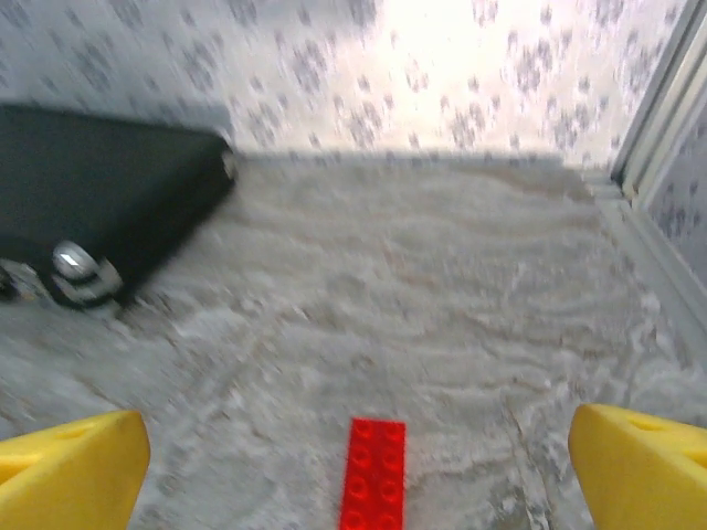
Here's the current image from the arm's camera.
Operator: How much farther into the scene does the surface at (449,157) lie than the surface at (608,236)? Roughly is fine.
Robot: 0.11 m.
Operator: Using depth, how far is the red studded brick located at (372,476) from the surface at (336,191)? Roughly is fine.
Robot: 0.30 m.
Operator: The red studded brick located at (372,476) is how far from the camera? Roughly is fine.
Robot: 0.22 m.
Operator: What's the distance to the surface at (402,30) from the camera position? Roughly is fine.
Robot: 0.42 m.
Operator: In terms of distance to the camera, which is greater: the surface at (626,269) or the surface at (336,191)?
Robot: The surface at (336,191).
Operator: Say the depth of the surface at (546,70). Roughly is fine.
Robot: 0.44 m.
